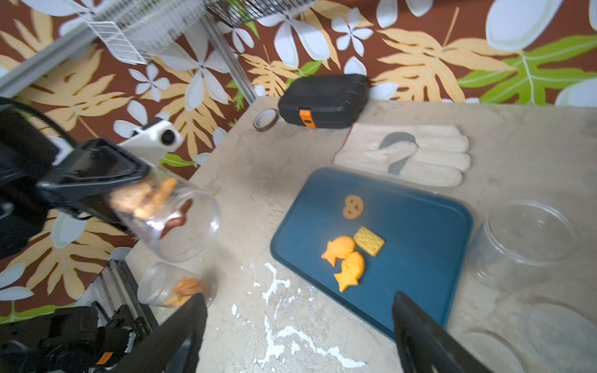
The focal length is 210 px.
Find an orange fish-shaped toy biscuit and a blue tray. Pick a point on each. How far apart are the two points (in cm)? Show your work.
Orange fish-shaped toy biscuit: pixel (340, 246), depth ~ 36.8 cm
Blue tray: pixel (423, 224), depth ~ 34.7 cm
Offset across the image ~ 13.9 cm
Depth offset = 36.8 - 34.7 = 2.1 cm
Distance = sqrt(offset across the image**2 + depth offset**2) = sqrt(13.9**2 + 2.1**2) = 14.1 cm
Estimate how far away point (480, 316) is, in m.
0.267
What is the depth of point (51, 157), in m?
0.241
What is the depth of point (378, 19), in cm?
43.8
